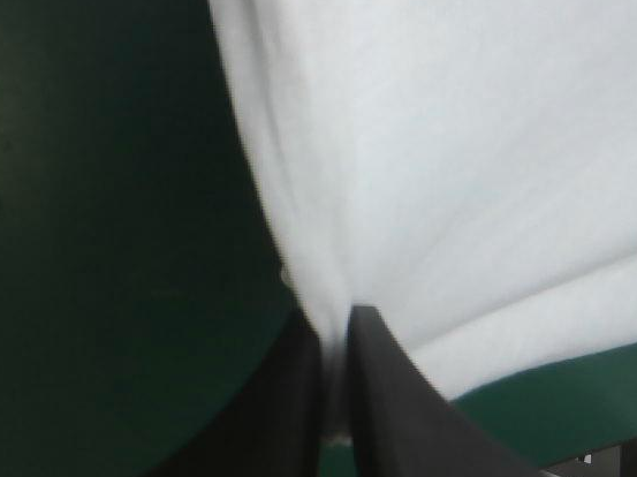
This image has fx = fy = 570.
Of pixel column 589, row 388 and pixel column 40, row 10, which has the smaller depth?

Pixel column 40, row 10.

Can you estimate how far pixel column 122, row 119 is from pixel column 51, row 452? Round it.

11 centimetres.

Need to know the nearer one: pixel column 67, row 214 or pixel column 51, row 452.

Pixel column 67, row 214.

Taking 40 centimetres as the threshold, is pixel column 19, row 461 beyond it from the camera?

No.

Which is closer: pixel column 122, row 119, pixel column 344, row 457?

Pixel column 122, row 119.

